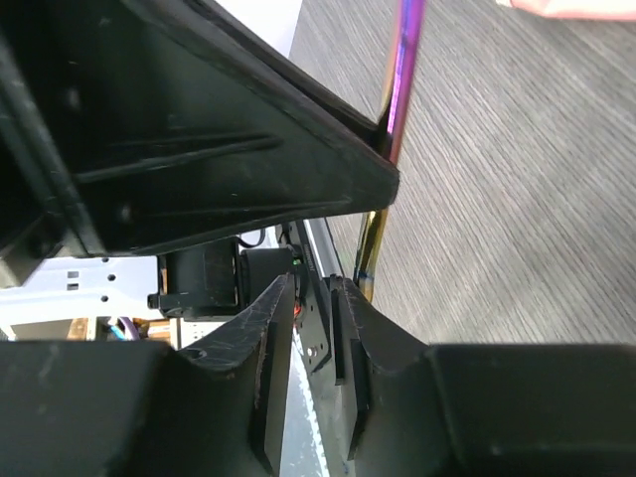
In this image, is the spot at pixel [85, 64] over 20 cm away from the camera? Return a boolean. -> false
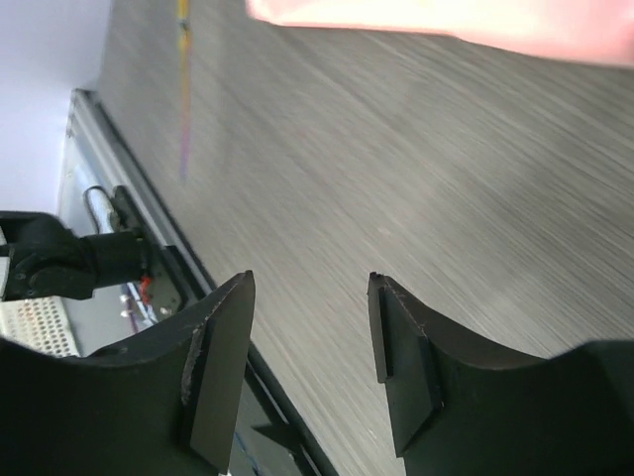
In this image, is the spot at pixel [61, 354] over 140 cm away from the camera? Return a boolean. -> false
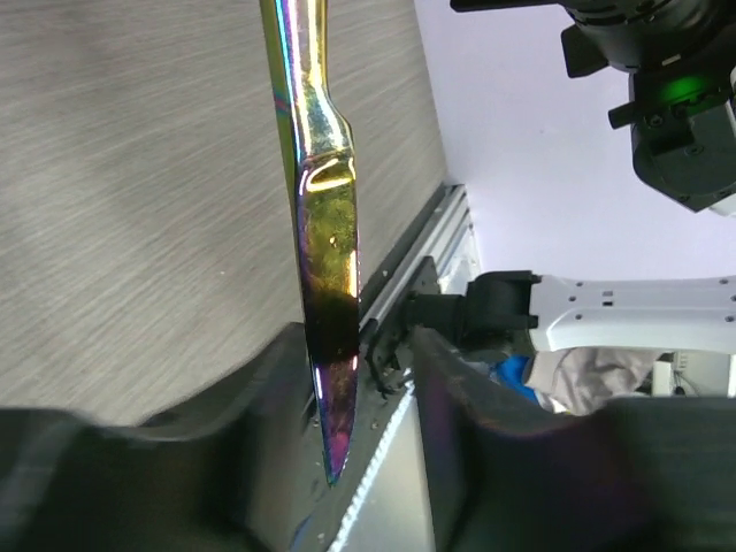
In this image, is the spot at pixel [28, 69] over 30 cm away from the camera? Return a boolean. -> false
